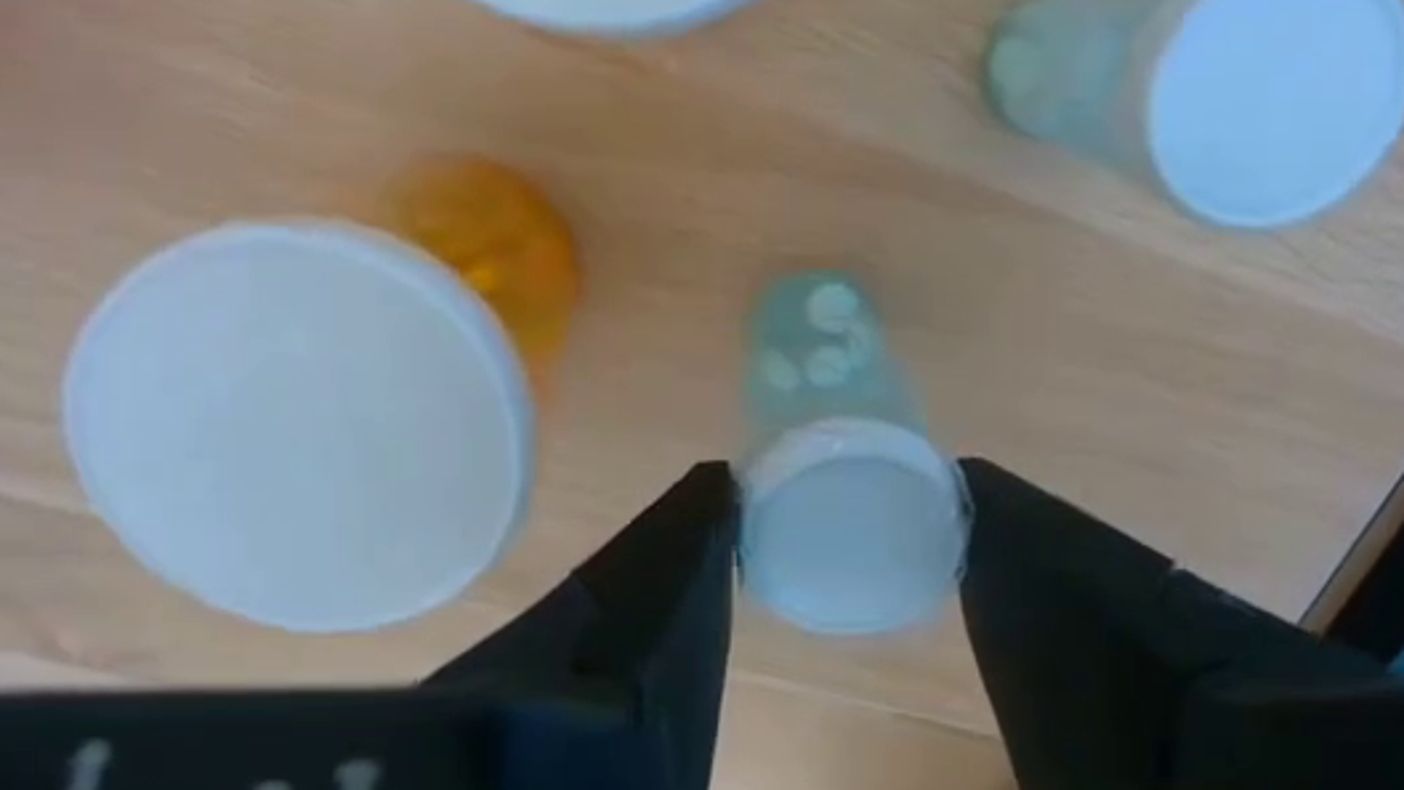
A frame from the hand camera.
With the camera unmoved, the horizontal direction the orange bottle located at (x=307, y=418) must move in to be centred is right.
The horizontal direction the small pale green bottle located at (x=830, y=512) must move in the image to reach the orange bottle located at (x=307, y=418) is left.
